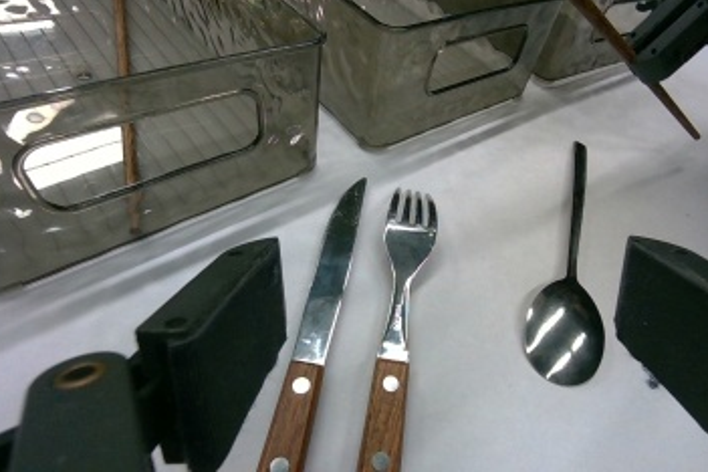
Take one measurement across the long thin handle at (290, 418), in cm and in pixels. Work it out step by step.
Actual size: about 1.3 cm
Edge pixels: (274, 415), (311, 423)
Size in the image = sqrt((311 - 274)^2 + (423 - 415)^2) = 38 px
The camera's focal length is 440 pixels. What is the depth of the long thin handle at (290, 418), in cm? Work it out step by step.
Depth = focal length * actual size / size in the image = 440 * 1.3 / 38 = 15.1 cm
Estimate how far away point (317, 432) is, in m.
0.157
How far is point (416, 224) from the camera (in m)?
0.214
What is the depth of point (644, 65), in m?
0.223
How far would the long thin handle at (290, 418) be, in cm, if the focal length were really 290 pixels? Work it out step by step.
Depth = focal length * actual size / size in the image = 290 * 1.3 / 38 = 9.9 cm
